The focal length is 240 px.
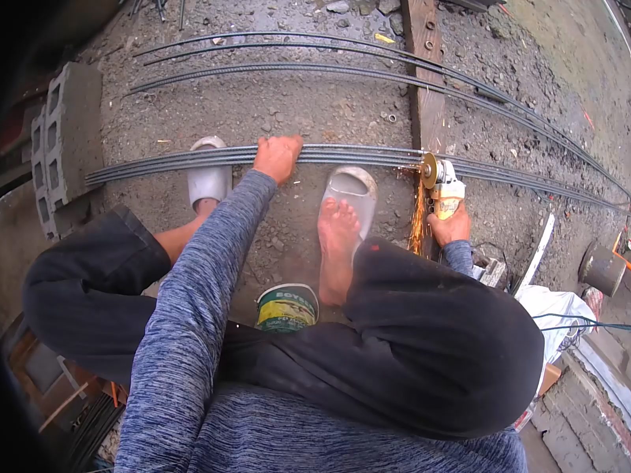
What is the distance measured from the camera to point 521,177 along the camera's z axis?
59.1 cm

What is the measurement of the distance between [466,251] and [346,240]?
0.269 m

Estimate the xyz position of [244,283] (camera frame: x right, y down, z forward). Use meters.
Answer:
(-0.206, 0.133, 0.673)

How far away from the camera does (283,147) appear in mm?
426

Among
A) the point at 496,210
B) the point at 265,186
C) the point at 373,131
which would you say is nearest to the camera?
the point at 265,186

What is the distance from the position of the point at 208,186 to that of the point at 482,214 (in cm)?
78.2

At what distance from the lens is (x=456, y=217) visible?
45.8cm

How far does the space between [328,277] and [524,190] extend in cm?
75.3

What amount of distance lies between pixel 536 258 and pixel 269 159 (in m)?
0.907

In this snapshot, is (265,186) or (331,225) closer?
(265,186)

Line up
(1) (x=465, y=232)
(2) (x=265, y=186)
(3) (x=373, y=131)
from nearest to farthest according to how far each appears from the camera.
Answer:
1. (2) (x=265, y=186)
2. (1) (x=465, y=232)
3. (3) (x=373, y=131)

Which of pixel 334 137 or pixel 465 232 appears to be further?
pixel 334 137

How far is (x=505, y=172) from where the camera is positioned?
0.584m

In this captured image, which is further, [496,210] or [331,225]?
[496,210]

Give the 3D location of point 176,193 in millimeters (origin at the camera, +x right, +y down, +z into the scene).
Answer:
(-375, -112, 563)

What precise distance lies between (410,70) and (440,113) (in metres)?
0.131

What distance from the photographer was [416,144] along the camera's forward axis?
51.7 cm

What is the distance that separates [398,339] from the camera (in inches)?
6.57

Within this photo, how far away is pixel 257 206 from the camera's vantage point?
14.20 inches

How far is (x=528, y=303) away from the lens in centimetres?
59.4

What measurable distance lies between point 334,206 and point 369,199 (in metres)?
0.082

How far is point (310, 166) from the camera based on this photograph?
0.562 meters

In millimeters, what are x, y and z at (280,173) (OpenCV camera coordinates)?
(-64, -110, 418)
